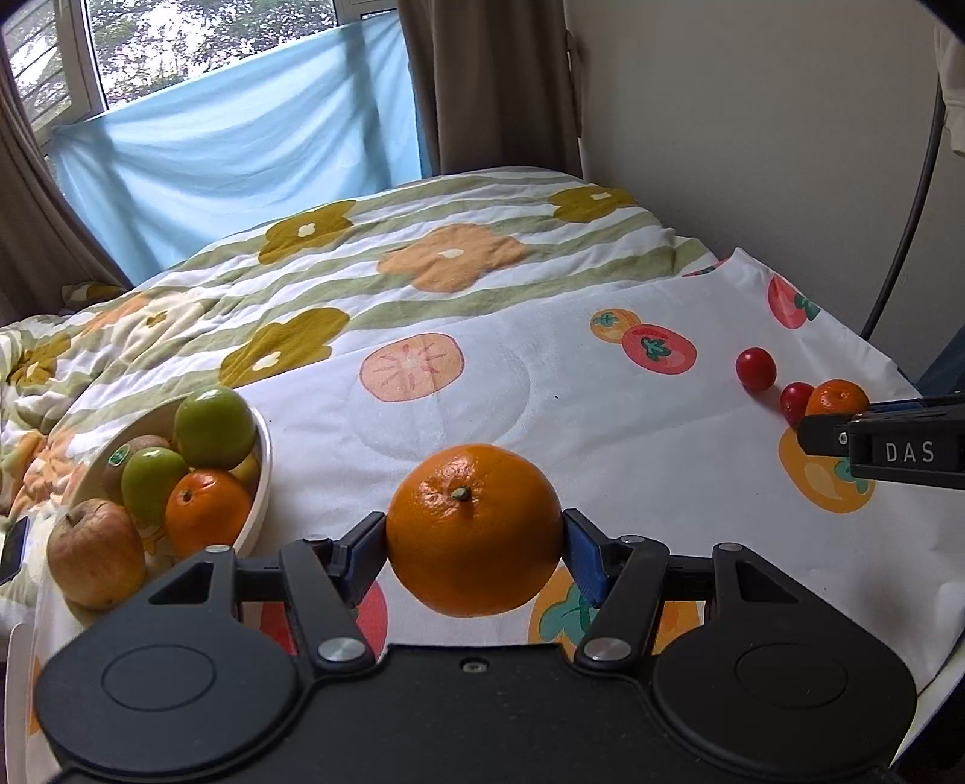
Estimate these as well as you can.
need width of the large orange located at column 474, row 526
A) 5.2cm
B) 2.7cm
A)
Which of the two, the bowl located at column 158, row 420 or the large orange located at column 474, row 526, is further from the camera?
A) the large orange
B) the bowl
B)
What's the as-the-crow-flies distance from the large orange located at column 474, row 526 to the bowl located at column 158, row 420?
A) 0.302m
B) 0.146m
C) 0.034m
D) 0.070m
A)
